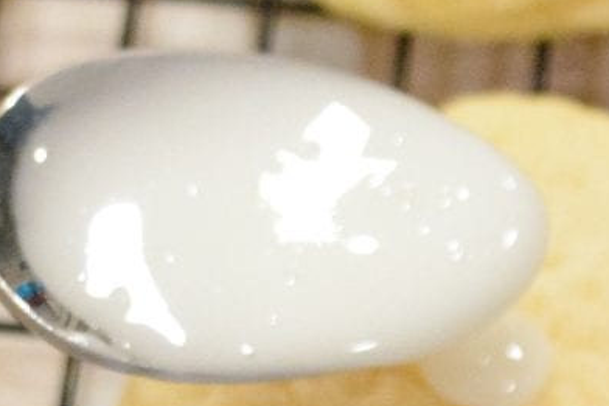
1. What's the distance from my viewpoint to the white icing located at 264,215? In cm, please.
26.6cm.
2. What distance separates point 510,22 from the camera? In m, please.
0.305m.
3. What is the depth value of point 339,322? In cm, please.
26.2cm.
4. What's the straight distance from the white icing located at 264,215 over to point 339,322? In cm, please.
1.3cm.
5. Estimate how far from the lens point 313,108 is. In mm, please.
272mm.
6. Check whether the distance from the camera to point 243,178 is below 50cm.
Yes.
